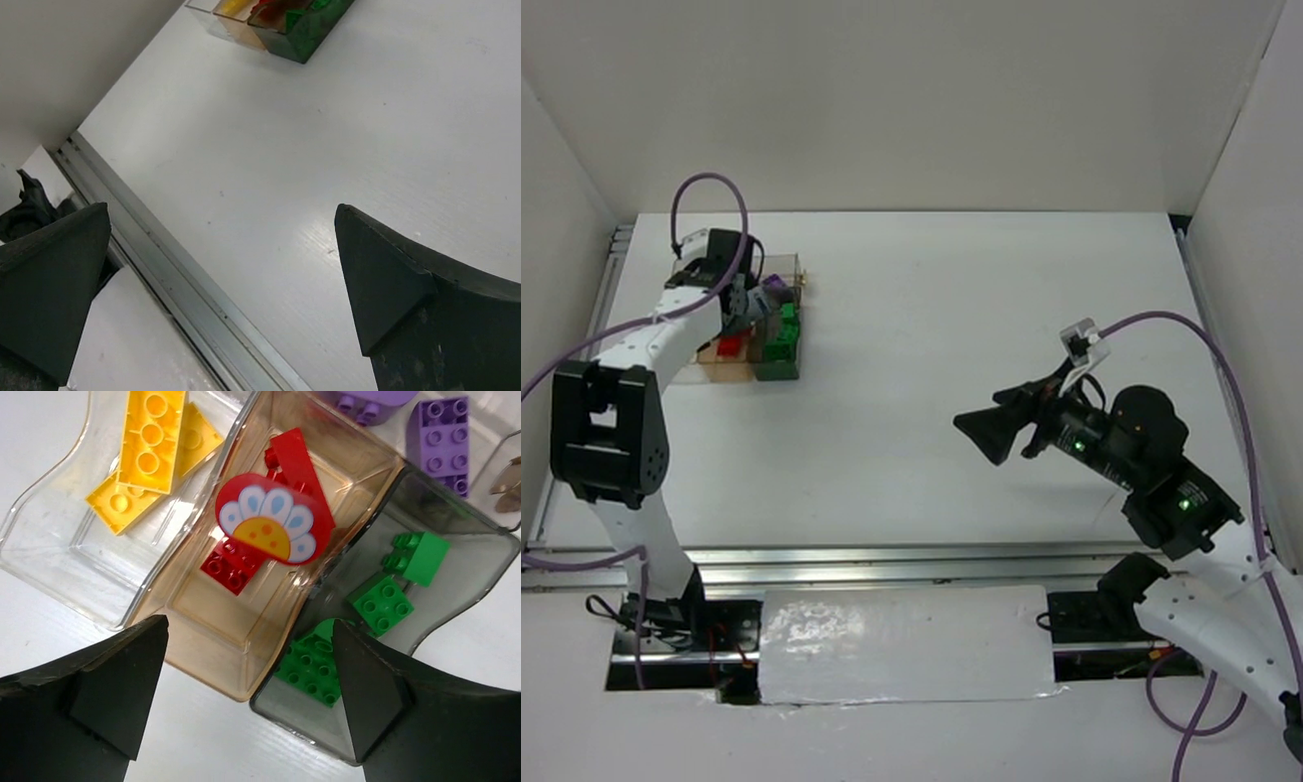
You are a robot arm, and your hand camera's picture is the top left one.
**Relative to my gripper, is the box located at (302, 50) on the left or the right?**
right

**Depth of the box located at (302, 50) from the viewer, in centimeters?**
~52.7cm

